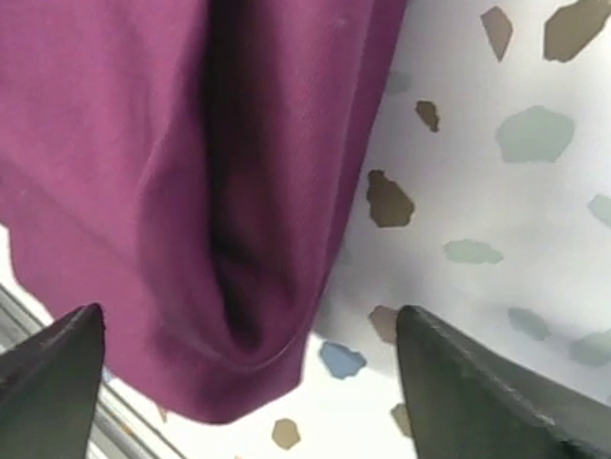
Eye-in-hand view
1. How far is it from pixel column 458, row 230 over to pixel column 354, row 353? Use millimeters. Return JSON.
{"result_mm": 56}
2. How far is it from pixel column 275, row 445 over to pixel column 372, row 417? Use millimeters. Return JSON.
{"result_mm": 49}
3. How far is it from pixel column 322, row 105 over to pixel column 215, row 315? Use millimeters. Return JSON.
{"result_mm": 57}
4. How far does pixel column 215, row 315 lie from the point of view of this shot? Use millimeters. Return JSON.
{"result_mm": 158}
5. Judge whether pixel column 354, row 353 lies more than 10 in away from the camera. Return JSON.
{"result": false}
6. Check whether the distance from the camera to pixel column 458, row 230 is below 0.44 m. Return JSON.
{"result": true}
